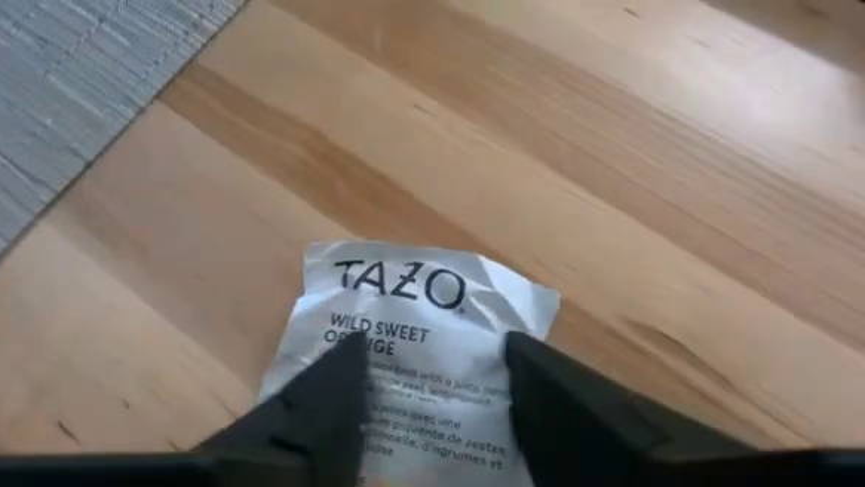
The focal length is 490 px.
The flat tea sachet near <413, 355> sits 0.016 m from the gripper's fingertips.
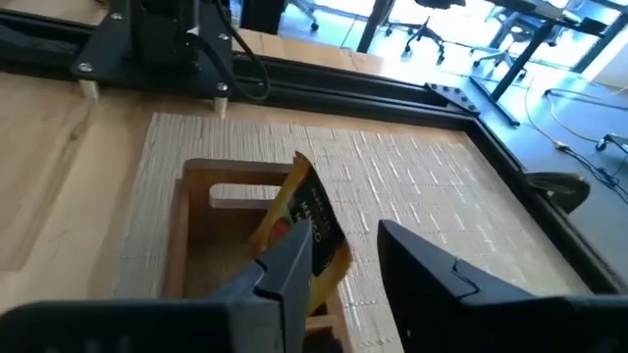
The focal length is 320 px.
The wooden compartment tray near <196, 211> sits 0.111 m from the gripper's fingertips.
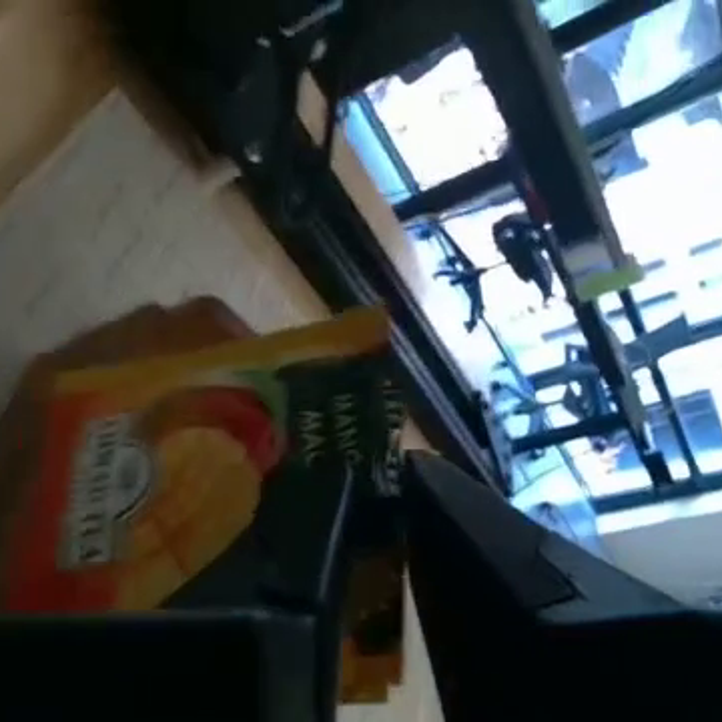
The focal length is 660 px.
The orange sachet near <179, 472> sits 0.040 m from the gripper's fingertips.
